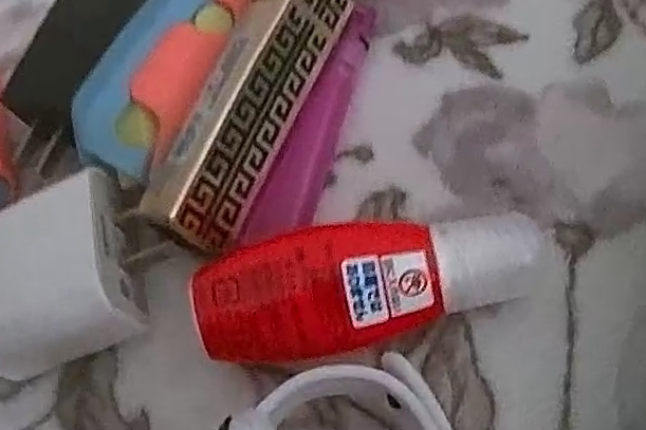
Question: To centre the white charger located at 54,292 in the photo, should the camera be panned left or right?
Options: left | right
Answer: left

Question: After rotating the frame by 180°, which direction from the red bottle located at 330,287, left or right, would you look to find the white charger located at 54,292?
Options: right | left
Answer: right

